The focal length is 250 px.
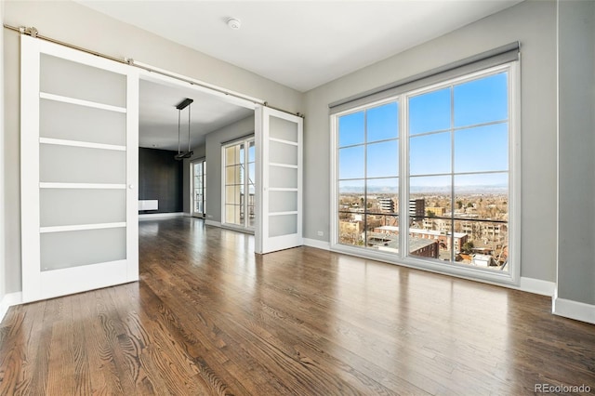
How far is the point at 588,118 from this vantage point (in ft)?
6.23

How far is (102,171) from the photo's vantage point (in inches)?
99.9

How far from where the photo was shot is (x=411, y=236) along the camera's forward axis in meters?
3.36

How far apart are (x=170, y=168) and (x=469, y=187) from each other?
36.5 feet

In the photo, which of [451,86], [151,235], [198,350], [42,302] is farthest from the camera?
[151,235]

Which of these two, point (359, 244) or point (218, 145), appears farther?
point (218, 145)

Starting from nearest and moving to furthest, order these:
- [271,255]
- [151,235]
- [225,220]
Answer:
[271,255], [151,235], [225,220]

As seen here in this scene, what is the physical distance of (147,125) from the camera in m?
7.04

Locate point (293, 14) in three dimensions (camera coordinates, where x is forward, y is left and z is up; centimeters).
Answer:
(269, 5, 199)

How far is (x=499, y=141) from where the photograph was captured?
2.69 m

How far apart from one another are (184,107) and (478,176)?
5640mm

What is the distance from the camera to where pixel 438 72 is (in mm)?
3047

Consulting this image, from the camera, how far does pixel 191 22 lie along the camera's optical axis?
2.79 m

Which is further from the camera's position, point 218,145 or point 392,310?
point 218,145

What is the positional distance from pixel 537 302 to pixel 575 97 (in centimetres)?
175

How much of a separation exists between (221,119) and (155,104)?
5.21 feet

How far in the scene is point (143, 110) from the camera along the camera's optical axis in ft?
18.9

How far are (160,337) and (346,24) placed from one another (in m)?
3.50

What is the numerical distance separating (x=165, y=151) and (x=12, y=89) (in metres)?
9.34

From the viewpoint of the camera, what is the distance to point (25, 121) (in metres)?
2.15

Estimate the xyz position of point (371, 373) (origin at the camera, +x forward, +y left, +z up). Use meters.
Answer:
(1.33, -0.40, -0.94)

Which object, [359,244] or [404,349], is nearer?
[404,349]

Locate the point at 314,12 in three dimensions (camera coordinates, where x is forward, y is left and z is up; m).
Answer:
(2.66, -0.18, 1.99)
